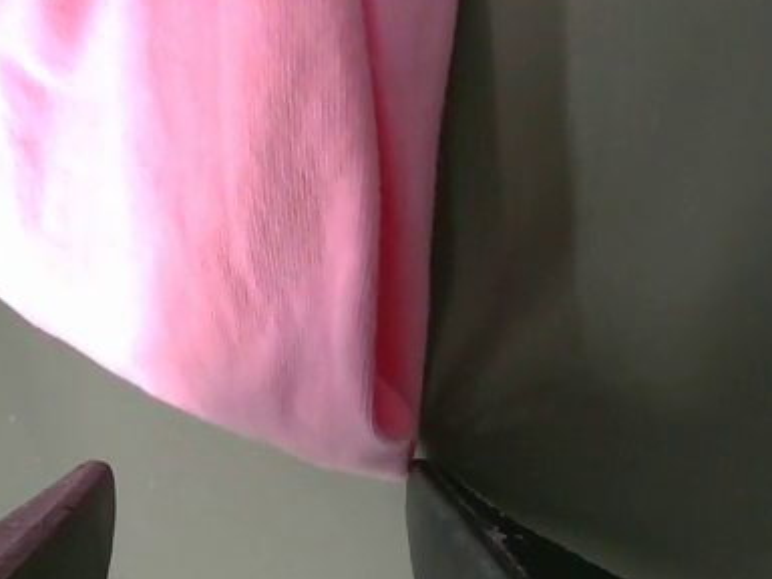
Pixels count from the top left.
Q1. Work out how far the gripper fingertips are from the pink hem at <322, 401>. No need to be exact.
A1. about 3 cm

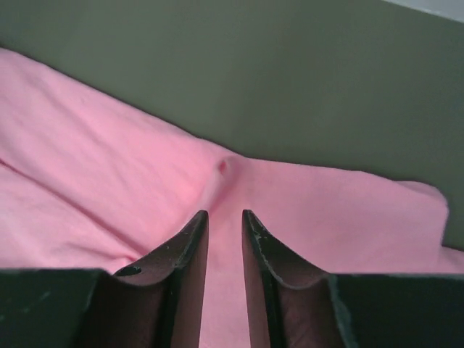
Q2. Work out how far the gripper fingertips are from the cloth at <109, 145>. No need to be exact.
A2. about 16 cm

